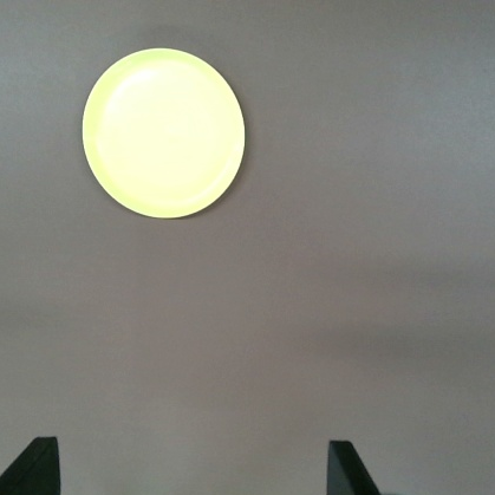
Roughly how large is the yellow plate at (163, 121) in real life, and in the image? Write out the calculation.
Actual span ~ 18.6 cm
Edges: (163, 49), (163, 216)
Span in pixels = 216 - 49 = 167 px
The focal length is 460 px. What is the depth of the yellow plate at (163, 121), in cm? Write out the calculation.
Distance = focal length * actual span / span in pixels = 460 * 18.6 / 167 = 51.2 cm
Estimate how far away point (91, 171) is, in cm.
55.2
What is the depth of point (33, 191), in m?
0.560
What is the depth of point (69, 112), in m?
0.533
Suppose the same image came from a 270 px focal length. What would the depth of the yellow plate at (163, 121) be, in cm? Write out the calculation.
Distance = focal length * actual span / span in pixels = 270 * 18.6 / 167 = 30.1 cm
